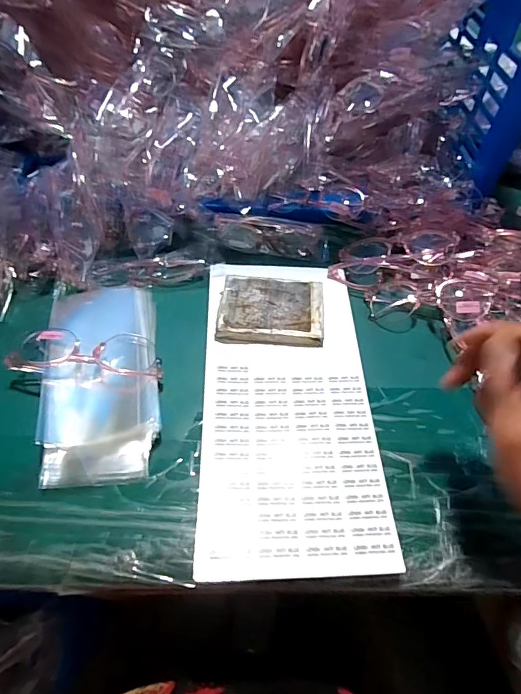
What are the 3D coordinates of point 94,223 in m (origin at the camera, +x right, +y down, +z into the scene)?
(-0.175, -0.130, 0.470)

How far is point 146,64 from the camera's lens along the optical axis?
54.0 cm

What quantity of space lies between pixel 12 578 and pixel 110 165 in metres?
0.424

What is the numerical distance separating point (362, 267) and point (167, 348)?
0.730 feet

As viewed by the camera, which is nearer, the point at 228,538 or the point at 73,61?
the point at 228,538

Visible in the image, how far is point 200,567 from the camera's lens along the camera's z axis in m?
0.286

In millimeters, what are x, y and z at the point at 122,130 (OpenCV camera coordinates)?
(-161, -252, 521)

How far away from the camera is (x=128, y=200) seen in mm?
493

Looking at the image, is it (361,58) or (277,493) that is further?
(361,58)

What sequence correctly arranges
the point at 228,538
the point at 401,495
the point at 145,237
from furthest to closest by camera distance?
the point at 145,237, the point at 401,495, the point at 228,538

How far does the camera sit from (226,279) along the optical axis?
0.444m

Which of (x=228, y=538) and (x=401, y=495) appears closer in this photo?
(x=228, y=538)

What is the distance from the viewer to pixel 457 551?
0.307 m

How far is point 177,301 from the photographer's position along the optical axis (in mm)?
440

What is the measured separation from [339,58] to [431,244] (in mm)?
255

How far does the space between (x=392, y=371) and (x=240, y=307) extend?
15.6 cm

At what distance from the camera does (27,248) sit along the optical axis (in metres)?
0.426

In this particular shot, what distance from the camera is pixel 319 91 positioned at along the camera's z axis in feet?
1.704

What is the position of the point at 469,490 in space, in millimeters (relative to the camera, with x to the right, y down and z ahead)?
(163, 113, 335)

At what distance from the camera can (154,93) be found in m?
0.545

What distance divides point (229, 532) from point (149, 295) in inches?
9.78

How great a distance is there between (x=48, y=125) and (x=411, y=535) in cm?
58.2

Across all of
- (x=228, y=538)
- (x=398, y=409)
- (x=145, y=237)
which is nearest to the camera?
(x=228, y=538)
